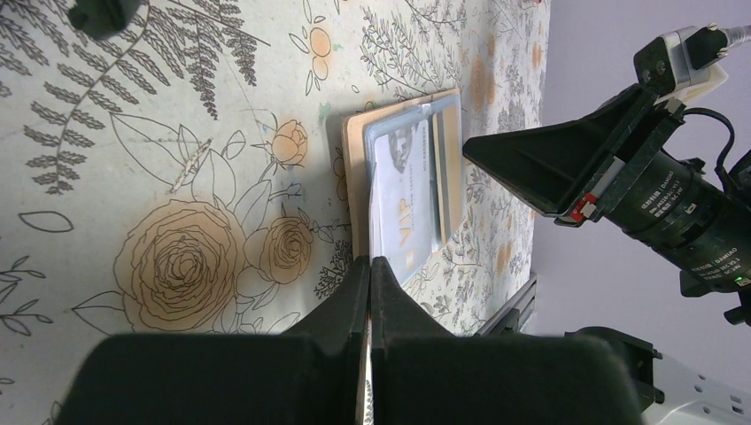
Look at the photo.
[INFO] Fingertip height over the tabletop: 2.5 centimetres.
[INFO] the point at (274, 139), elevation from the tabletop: 0.0 centimetres.
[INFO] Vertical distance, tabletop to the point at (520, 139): 4.6 centimetres.
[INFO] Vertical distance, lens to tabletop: 10.1 centimetres.
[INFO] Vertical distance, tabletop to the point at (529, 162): 5.4 centimetres.
